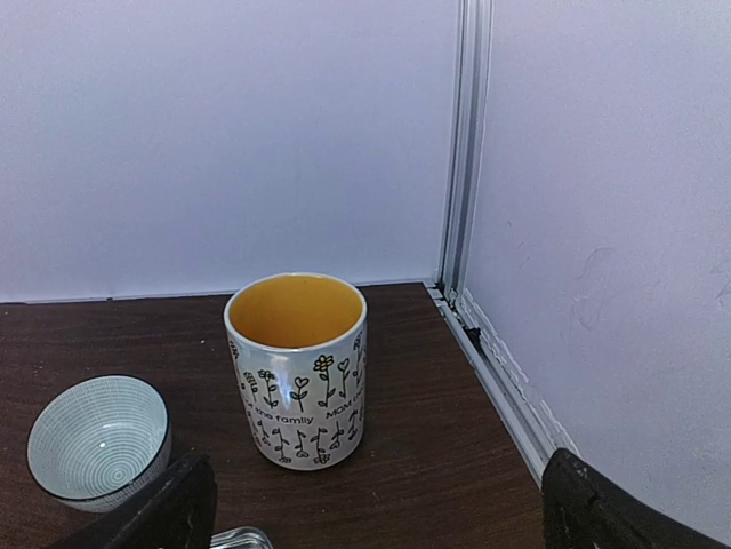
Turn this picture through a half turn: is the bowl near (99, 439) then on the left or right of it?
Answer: right
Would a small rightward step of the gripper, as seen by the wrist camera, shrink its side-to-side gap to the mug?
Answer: no
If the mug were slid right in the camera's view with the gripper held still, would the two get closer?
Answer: yes
